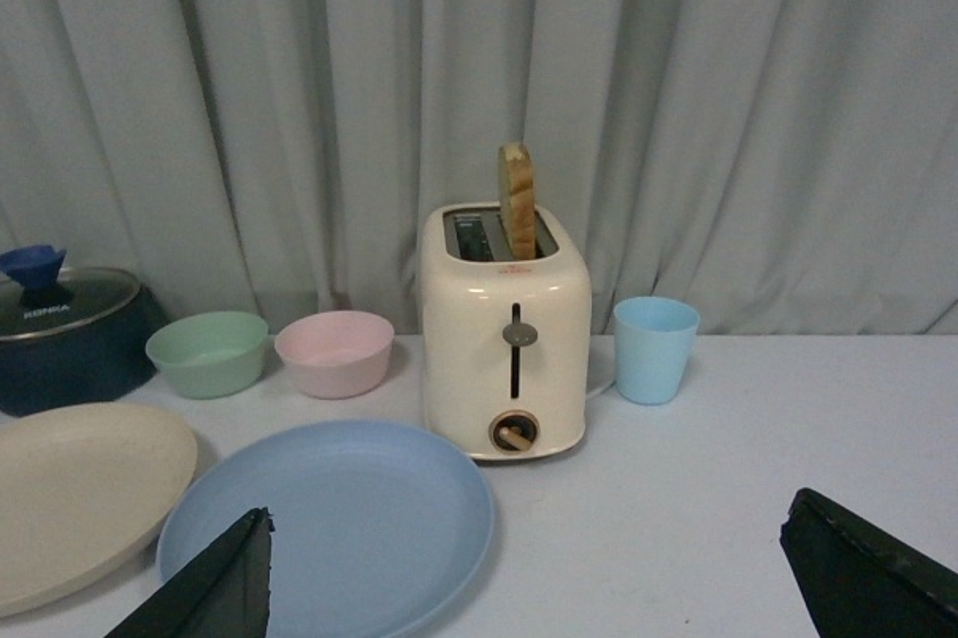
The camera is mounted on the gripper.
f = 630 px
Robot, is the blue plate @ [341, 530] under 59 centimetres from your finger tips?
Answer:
yep
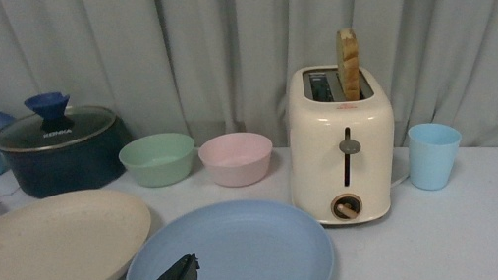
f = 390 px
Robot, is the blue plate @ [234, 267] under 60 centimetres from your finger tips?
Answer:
yep
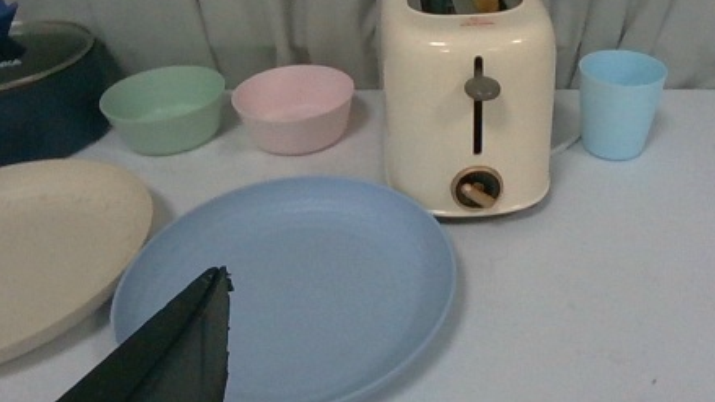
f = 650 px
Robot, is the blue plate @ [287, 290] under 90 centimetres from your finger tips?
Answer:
yep
